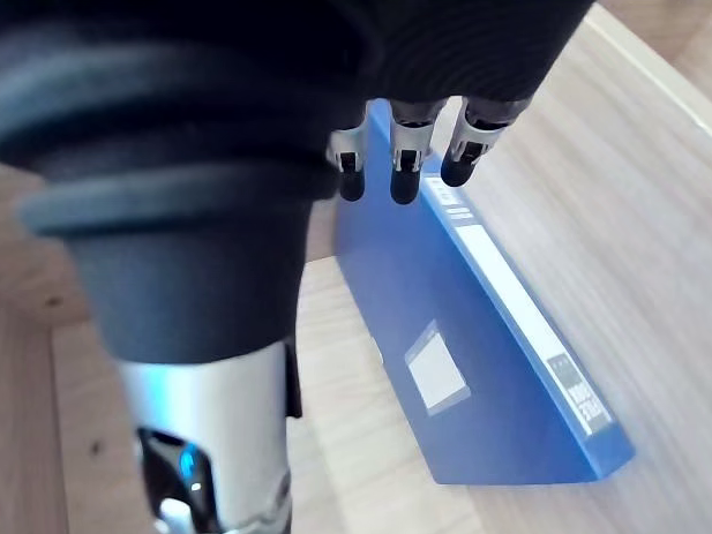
Give the range difference of the point at (323, 209) relative to the blue folder near (474, 353). [meters] Just the number.

0.191

camera to the point at (611, 189) distance pls
[meters] Just the number.

0.175

How far into the scene is the point at (203, 513), counting from the camera? [meters] Just the number.

0.061

Find the real distance, not the image one, between the blue folder near (474, 353) and the point at (54, 371). [meters] Just the number.

0.438

